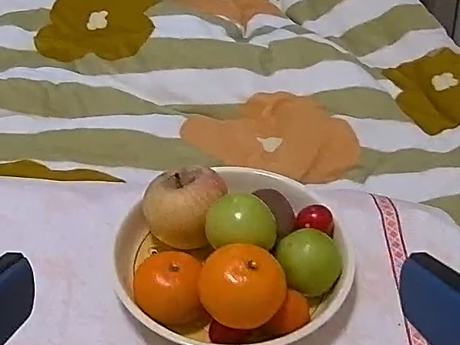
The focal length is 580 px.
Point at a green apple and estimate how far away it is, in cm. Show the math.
Position in the image: (235, 217)
Edge pixels: (205, 219), (276, 222)
Span in pixels = sqrt((276 - 205)^2 + (222 - 219)^2) = 71 px
Actual span ≈ 5.4 cm
Distance from the camera = focal length * actual span / span in pixels = 580 * 5.4 / 71 = 44.1 cm
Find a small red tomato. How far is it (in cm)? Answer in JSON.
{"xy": [312, 217], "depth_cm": 46.3}
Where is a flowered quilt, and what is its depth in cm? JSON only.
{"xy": [312, 71], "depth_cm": 100.7}
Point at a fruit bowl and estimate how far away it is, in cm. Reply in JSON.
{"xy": [136, 238], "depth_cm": 48.3}
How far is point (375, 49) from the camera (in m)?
1.146
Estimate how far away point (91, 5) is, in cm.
116.9
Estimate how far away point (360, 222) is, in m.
0.518
